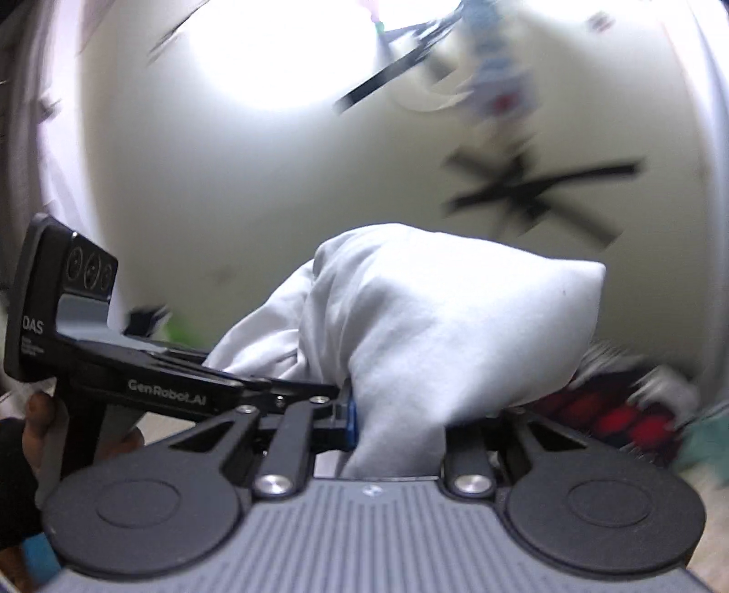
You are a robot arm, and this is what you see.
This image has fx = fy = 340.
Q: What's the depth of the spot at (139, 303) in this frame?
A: Approx. 72.5 cm.
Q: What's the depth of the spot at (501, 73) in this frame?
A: Approx. 25.0 cm.
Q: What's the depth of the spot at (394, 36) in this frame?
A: Approx. 31.3 cm.
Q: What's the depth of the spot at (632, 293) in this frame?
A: Approx. 32.5 cm.
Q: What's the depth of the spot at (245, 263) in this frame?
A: Approx. 52.3 cm.
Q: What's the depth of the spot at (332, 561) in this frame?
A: Approx. 4.0 cm.
